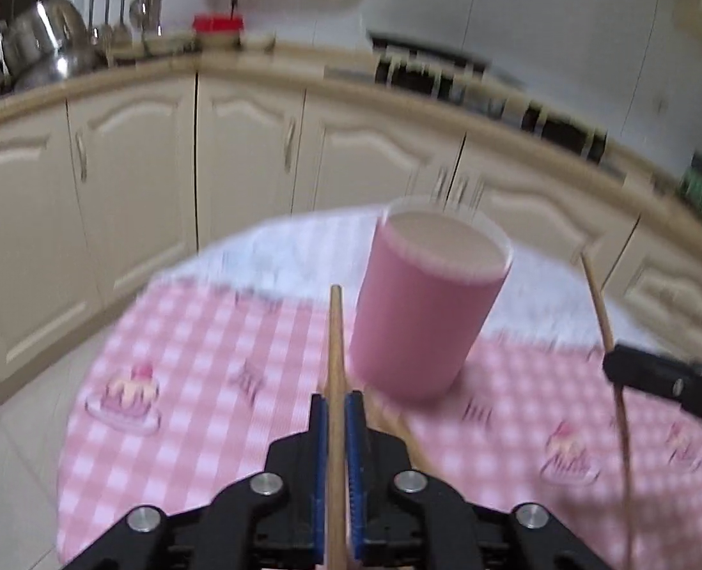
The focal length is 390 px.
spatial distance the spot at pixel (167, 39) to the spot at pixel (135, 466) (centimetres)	156.1
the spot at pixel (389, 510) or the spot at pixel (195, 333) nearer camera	spot at pixel (389, 510)
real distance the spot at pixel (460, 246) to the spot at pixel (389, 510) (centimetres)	21.0
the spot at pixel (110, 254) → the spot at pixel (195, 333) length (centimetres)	98.3
